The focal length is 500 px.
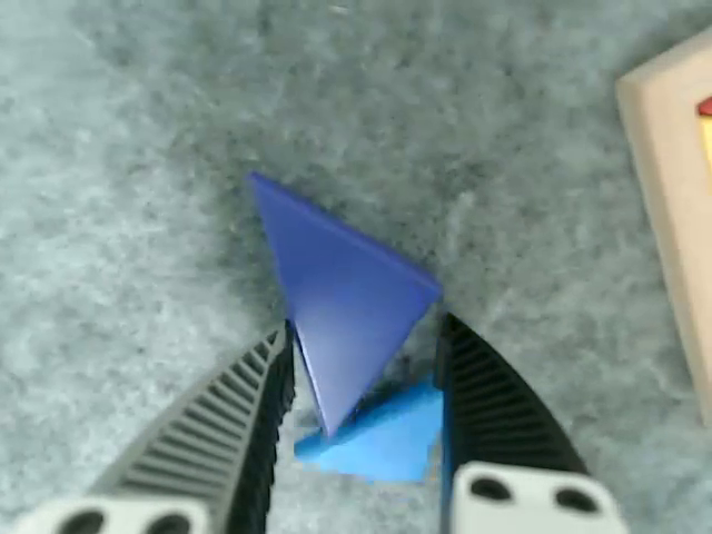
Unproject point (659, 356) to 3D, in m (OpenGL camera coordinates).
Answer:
(0.082, -0.024, -0.135)

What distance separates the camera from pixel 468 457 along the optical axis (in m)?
0.085

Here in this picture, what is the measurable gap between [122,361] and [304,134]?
0.236 feet

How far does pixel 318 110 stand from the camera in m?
0.104

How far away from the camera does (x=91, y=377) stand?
0.415ft

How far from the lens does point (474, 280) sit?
0.401ft

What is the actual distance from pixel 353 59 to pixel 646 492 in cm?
15.7

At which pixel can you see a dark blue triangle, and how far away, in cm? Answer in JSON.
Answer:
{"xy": [339, 292], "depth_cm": 11.2}

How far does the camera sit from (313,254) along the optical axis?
0.109 metres

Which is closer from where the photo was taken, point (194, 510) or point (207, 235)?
point (194, 510)

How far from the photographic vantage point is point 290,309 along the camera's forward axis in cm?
11.4

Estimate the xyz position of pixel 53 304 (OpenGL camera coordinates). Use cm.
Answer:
(-7.0, -0.9, -11.8)

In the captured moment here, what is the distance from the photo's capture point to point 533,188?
0.372 ft

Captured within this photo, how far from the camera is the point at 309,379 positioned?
4.77 inches

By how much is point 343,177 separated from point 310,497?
0.098 meters

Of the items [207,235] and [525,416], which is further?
[207,235]

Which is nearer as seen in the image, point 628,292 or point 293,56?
point 293,56

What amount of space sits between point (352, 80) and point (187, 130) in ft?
0.116
